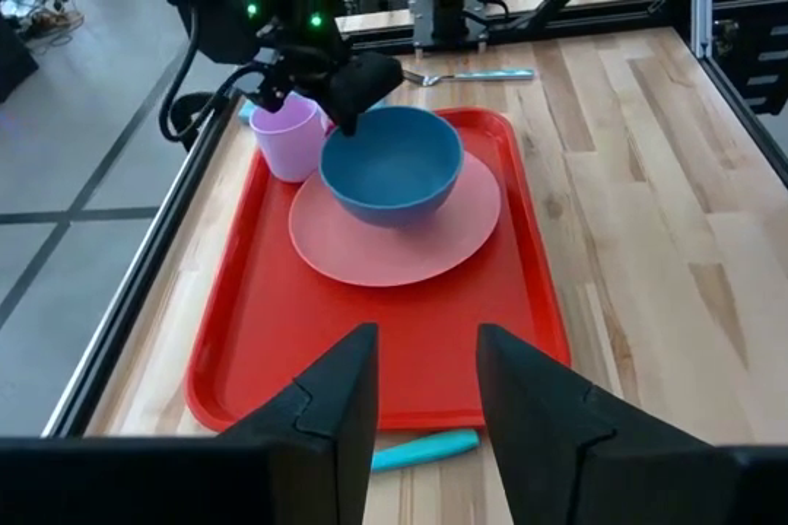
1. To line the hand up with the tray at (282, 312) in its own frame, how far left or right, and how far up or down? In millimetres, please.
You'd move 126 millimetres left and 161 millimetres down.
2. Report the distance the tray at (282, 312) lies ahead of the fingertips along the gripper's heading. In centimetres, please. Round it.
36 centimetres ahead.
